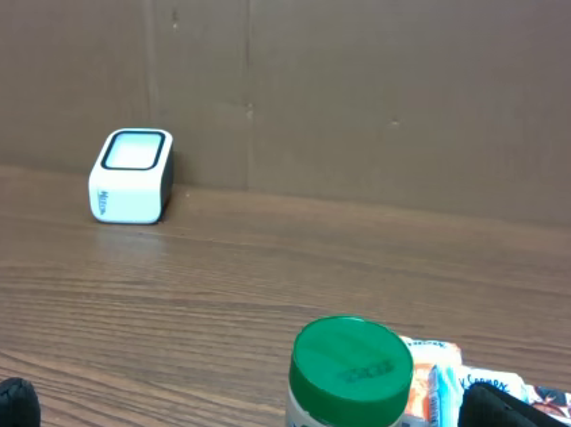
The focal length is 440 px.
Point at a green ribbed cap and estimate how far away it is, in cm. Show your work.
Pixel: (351, 370)
Edge pixels: (291, 362), (409, 385)
Size in pixels = √((409 - 291)² + (385 - 362)²) = 120 px
Physical size ≈ 6.0 cm
Distance = focal length × physical size / size in pixels = 440 × 6.0 / 120 = 22.0 cm
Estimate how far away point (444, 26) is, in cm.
48.9
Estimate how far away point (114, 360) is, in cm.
34.6
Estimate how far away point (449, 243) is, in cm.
51.5
